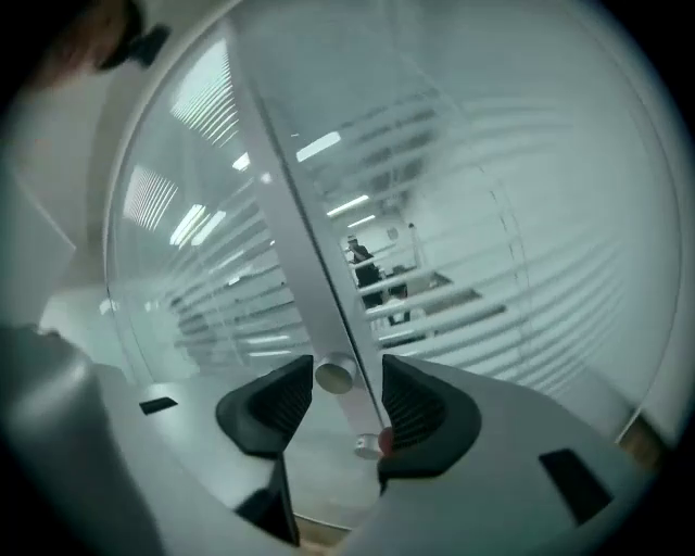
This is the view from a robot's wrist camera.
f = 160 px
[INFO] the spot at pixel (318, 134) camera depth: 11cm
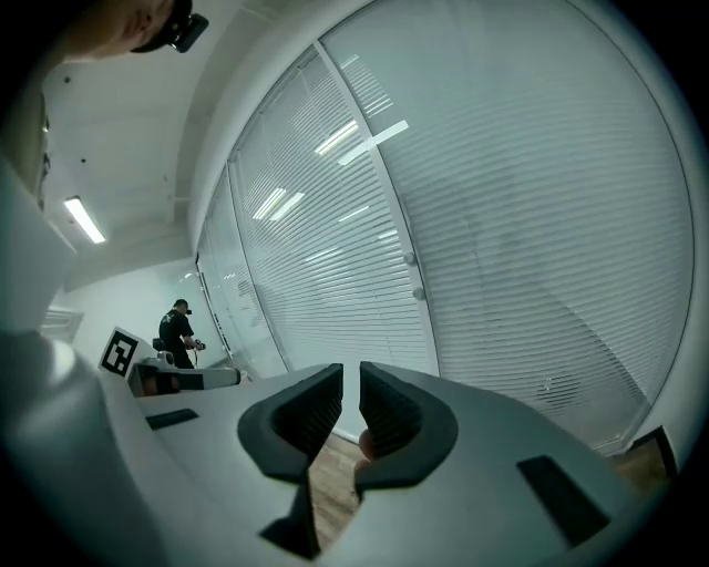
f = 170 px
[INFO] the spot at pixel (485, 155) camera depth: 28cm
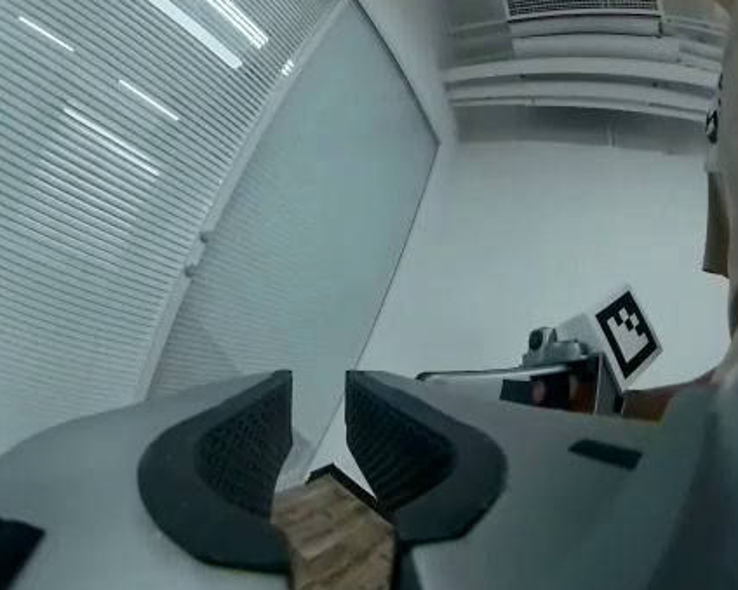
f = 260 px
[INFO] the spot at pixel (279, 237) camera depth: 85cm
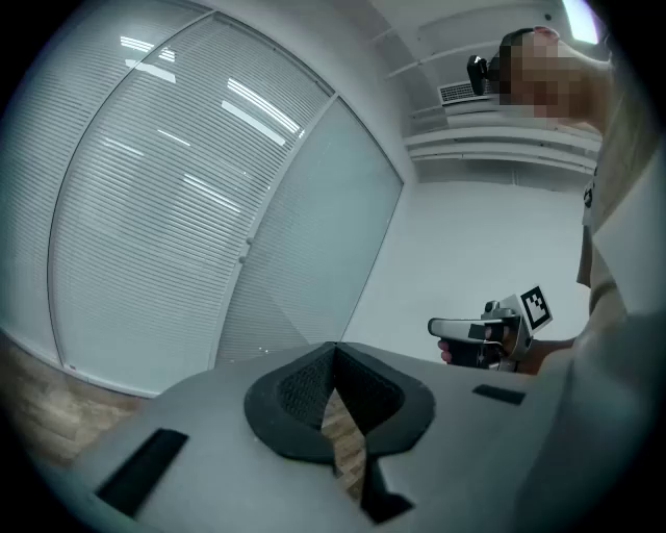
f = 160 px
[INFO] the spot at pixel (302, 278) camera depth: 102cm
